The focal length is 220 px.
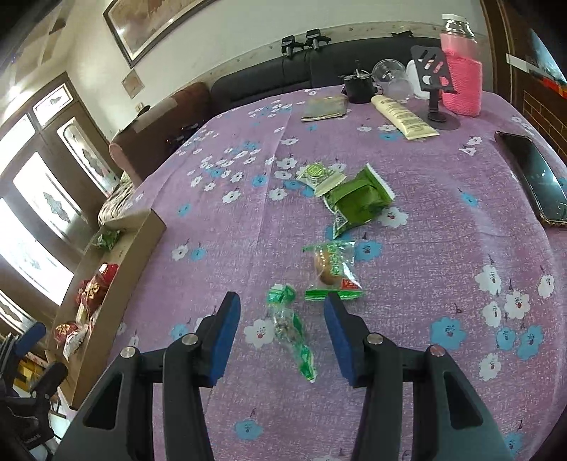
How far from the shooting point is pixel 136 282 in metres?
0.235

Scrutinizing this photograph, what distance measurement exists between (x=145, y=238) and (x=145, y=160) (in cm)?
124.2

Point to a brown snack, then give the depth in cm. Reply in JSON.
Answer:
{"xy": [333, 271], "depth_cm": 14.2}

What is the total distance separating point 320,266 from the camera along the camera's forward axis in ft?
0.488

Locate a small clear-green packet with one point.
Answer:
(289,330)

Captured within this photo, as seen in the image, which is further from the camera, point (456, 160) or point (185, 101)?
point (185, 101)

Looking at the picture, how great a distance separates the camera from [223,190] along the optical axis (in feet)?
0.947

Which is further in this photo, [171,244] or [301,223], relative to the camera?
[171,244]

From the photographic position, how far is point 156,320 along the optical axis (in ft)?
0.616

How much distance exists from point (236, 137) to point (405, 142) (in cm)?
33.6

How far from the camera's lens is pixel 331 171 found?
0.676 feet

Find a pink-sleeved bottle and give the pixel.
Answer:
[461,75]

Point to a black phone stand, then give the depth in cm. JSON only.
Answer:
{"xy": [434, 89], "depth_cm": 20.2}

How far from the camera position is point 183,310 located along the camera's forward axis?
0.607 ft

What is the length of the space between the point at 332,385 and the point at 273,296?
71 mm

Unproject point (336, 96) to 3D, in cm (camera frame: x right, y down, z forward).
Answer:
(11.5, -31.0, 38.8)

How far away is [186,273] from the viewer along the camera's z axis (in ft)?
0.705

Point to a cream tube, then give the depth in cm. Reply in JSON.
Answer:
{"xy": [404, 117], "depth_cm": 23.5}

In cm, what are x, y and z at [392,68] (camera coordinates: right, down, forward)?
(21.1, -33.0, 28.2)

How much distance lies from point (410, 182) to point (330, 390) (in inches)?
7.63

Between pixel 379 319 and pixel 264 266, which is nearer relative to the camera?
pixel 379 319

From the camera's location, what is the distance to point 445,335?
0.100m

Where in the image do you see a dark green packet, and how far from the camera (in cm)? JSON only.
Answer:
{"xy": [358, 202], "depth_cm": 16.7}
